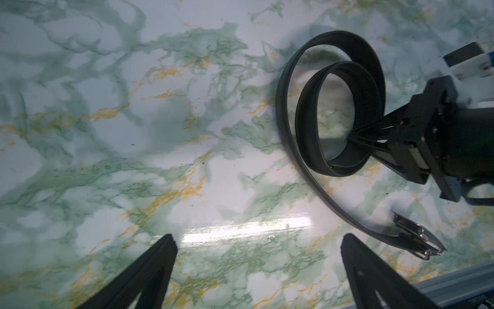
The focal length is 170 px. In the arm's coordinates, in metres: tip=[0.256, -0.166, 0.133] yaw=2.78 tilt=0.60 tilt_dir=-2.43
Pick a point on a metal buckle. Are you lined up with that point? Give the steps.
Metal buckle: pixel (417, 238)
Going straight down, the gripper lands at: (225, 196)
Error right in the image: about 0.292 m
Error up in the image: about -0.079 m
Image right, in the arm's axes = (cos(yaw), sin(yaw)) = (cos(2.78), sin(2.78)) = (-0.935, 0.354)
Image up, in the arm's axes = (-sin(yaw), cos(yaw)) = (-0.354, -0.935)
Move = error right * image right + error up * image up = 0.292 * (-0.935, 0.354) + (-0.079) * (-0.354, -0.935) = (-0.245, 0.177) m
Goal = tip + move = (0.256, -0.166) + (-0.245, 0.177) = (0.011, 0.011) m
Distance to move = sqrt((-0.245)^2 + 0.177^2) = 0.302 m
Lined up (within 0.02 m)? 0.302 >= 0.02, so no
